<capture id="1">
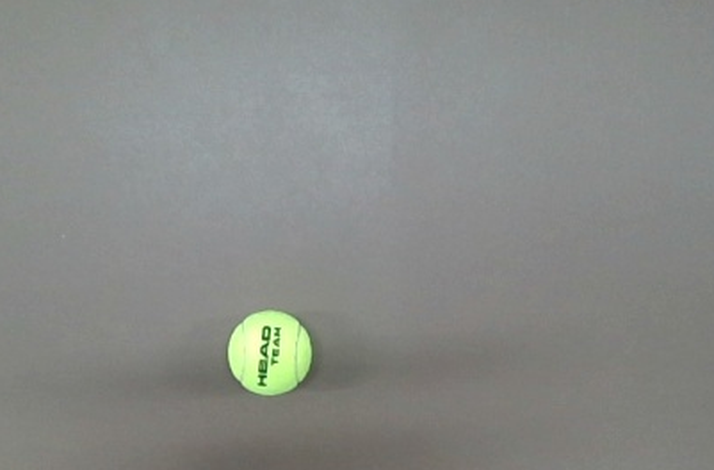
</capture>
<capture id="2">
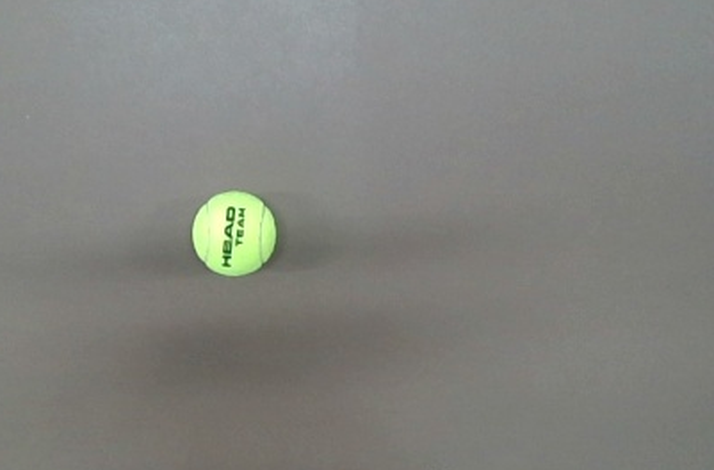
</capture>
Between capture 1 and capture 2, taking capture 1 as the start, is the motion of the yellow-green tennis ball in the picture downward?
no

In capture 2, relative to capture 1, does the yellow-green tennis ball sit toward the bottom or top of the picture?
top

